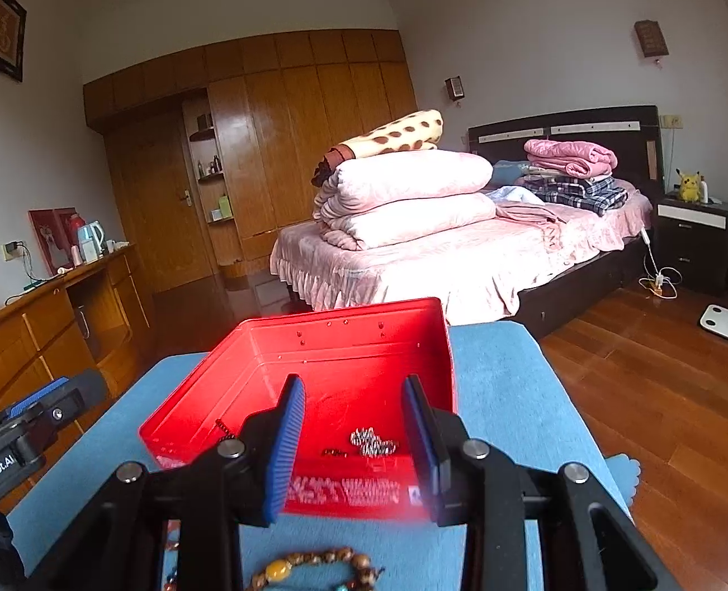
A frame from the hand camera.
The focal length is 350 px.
For this image, determine the depth of pixel column 461, row 127. In m, please.
=> 3.08 m
For this image, determine the depth of pixel column 86, row 194. In m, please.
=> 2.30 m
For this image, determine the depth of pixel column 81, row 292. In m, please.
=> 1.41 m
For this image, determine the depth of pixel column 572, row 246. In m, please.
=> 1.21 m
For this image, determine the depth of pixel column 250, row 200. In m, please.
=> 3.18 m
For this image, determine the depth of pixel column 169, row 149. In m, please.
=> 3.12 m
Let me know the depth of pixel column 139, row 418. In m, please.
=> 0.35 m
